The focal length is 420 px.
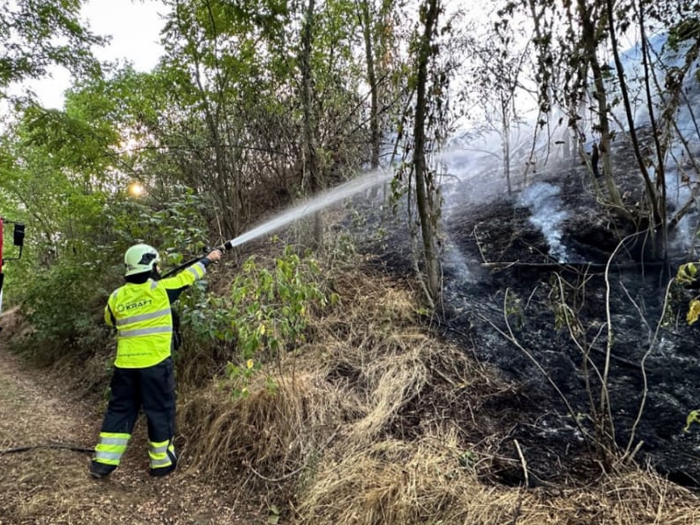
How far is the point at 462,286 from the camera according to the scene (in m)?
4.94

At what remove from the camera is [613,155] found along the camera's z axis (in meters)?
6.75

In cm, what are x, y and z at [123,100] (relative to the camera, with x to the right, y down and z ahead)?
(-406, -289, 681)

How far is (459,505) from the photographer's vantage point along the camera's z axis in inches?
103

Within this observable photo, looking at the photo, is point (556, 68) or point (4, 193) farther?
point (4, 193)

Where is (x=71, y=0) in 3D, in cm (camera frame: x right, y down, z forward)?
(-520, -487, 686)

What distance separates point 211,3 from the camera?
4962 millimetres

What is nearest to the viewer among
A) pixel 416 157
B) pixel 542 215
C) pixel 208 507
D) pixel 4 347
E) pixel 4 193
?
pixel 208 507

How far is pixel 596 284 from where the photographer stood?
4.49m

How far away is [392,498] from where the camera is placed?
2645 mm

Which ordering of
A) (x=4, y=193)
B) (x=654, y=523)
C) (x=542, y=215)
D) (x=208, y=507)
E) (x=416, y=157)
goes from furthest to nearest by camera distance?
1. (x=4, y=193)
2. (x=542, y=215)
3. (x=416, y=157)
4. (x=208, y=507)
5. (x=654, y=523)

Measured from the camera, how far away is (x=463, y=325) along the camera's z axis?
4345 mm

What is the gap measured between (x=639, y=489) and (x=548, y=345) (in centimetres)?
139

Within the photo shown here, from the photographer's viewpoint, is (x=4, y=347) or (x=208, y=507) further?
(x=4, y=347)

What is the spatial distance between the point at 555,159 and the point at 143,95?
8047mm

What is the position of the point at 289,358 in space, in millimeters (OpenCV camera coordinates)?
(-620, 917, 4078)

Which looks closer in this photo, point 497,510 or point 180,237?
point 497,510

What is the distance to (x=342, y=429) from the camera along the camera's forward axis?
3.30 m

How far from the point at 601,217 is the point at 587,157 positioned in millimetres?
860

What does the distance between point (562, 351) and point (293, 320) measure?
90.8 inches

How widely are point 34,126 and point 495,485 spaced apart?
7799mm

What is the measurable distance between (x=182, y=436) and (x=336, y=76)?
5608 mm

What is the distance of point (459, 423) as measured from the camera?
330 centimetres
